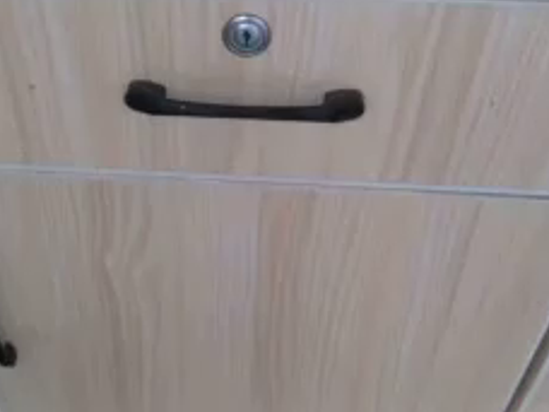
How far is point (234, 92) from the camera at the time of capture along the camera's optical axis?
385 mm

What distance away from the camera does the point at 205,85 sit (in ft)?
1.254

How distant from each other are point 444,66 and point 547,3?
0.165 feet

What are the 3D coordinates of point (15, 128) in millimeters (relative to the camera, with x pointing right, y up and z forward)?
(-137, 41, 409)

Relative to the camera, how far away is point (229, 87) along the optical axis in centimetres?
38.2

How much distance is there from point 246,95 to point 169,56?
4.2 centimetres

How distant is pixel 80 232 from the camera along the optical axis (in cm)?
46.6

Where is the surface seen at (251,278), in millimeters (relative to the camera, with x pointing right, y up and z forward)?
(-16, -45, 492)

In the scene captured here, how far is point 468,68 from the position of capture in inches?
14.56

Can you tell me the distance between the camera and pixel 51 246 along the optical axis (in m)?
0.477

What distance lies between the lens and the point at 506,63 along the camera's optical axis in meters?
0.367

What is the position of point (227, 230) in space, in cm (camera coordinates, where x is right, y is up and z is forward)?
(-2.9, -1.4, 45.8)

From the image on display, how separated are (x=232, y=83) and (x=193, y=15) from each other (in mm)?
40

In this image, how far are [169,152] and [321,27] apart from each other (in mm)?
110

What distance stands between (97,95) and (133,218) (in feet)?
0.294

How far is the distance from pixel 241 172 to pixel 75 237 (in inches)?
4.64

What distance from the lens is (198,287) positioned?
500 mm

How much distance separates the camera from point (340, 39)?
1.186 ft
